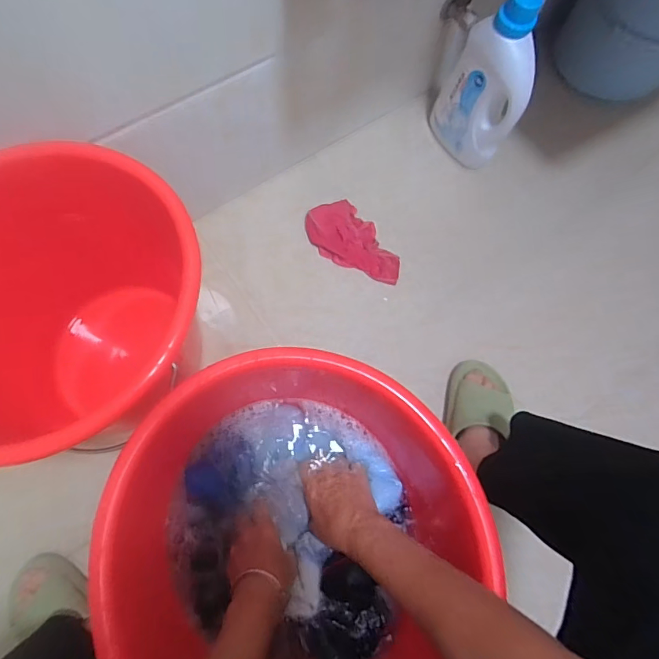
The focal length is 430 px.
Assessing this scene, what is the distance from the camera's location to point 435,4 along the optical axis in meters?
0.75

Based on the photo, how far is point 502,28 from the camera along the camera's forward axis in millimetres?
715

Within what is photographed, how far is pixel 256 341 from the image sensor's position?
31.24 inches

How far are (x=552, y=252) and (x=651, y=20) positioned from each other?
0.50 metres

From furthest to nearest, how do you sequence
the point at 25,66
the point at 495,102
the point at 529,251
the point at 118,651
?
the point at 529,251 → the point at 495,102 → the point at 25,66 → the point at 118,651

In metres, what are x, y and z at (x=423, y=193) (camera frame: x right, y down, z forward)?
(0.191, -0.288, 0.914)

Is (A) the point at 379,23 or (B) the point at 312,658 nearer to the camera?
(B) the point at 312,658

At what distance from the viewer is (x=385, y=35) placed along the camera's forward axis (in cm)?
73.0

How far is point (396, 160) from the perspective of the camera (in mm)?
916

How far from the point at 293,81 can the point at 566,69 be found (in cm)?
74.1

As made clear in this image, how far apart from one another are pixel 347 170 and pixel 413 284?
0.28 m

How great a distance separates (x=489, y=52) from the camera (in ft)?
2.45

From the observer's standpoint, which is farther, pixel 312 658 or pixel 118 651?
pixel 312 658

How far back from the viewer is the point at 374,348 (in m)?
0.80

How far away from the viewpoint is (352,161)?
2.936ft

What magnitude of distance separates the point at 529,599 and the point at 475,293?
478mm

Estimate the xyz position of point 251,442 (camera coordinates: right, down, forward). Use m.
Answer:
(-0.100, 0.139, 0.540)

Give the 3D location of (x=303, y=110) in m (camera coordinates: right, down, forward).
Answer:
(-0.050, -0.398, 0.756)

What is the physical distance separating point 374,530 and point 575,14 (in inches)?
45.13

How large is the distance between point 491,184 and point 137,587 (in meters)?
0.94

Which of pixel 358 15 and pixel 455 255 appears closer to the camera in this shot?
pixel 358 15

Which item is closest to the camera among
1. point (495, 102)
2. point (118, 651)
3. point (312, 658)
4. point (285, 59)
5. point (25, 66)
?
point (118, 651)

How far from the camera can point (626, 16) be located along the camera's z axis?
899mm
